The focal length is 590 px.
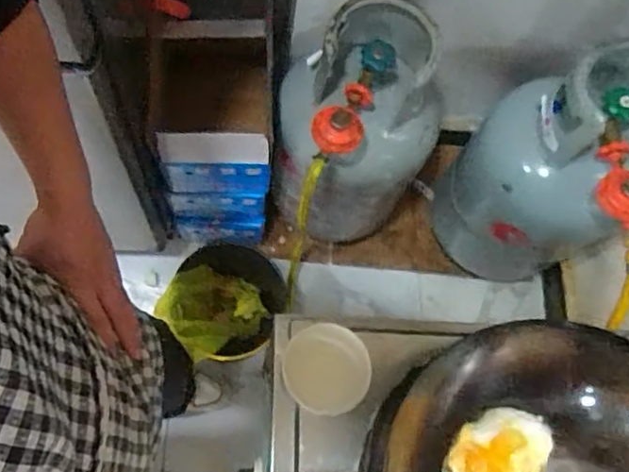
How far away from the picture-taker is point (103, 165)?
931mm

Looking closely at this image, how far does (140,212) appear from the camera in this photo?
120.9 cm

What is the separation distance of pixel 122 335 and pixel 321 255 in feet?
3.495

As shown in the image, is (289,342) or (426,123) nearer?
(289,342)

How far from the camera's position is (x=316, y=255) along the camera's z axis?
5.291 feet

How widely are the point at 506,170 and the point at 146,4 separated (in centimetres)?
78.7

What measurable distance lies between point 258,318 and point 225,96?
53.1 centimetres

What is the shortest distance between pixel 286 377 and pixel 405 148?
56.6 centimetres

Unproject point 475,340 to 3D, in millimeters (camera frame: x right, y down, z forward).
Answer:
(198, 129, 768)

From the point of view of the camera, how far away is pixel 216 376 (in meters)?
1.422

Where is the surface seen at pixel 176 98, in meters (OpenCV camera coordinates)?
(-0.299, -0.298, 1.249)

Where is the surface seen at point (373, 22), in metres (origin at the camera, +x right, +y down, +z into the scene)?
(0.103, -0.378, 1.055)

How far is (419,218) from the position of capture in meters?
1.632

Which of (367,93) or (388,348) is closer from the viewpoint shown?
(388,348)

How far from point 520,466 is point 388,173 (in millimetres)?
590

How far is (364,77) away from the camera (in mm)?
1063

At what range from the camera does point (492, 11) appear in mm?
1175

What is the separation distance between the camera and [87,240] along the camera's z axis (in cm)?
52.7

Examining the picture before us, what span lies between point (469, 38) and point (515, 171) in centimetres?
29.6

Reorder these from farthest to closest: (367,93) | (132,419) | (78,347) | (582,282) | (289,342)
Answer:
(582,282)
(367,93)
(289,342)
(132,419)
(78,347)

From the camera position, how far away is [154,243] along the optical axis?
132.9 centimetres

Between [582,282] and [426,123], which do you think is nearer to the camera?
[426,123]

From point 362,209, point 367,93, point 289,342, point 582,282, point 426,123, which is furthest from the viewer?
point 582,282
